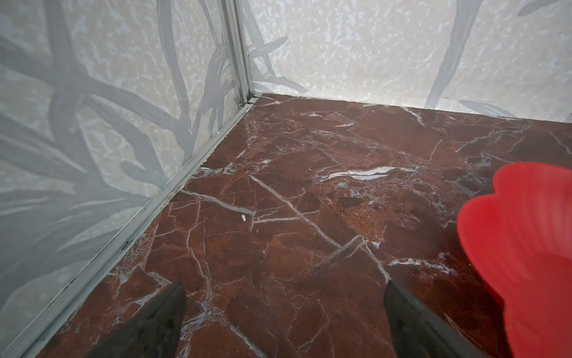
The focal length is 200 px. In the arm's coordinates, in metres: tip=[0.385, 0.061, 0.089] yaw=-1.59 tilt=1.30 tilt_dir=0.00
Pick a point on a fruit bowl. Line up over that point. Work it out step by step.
Fruit bowl: at (513, 224)
Going straight down, the gripper lands at: (289, 338)
Error right in the image ≈ 0.194 m
Error up in the image ≈ 0.064 m
Image right, in the arm's axes = (cos(yaw), sin(yaw)) = (cos(-1.59), sin(-1.59)) = (-0.019, -1.000)
Image up, in the arm's axes = (-sin(yaw), cos(yaw)) = (1.000, -0.019)
Move = error right × image right + error up × image up = 0.194 × (-0.019, -1.000) + 0.064 × (1.000, -0.019) = (0.060, -0.195) m
Target = tip + move = (0.385, 0.061) + (0.060, -0.195) = (0.445, -0.134) m
Length of the move = √(0.060² + (-0.195)²) = 0.204 m
Lined up already (within 0.02 m)? 0.204 ≥ 0.02, so no
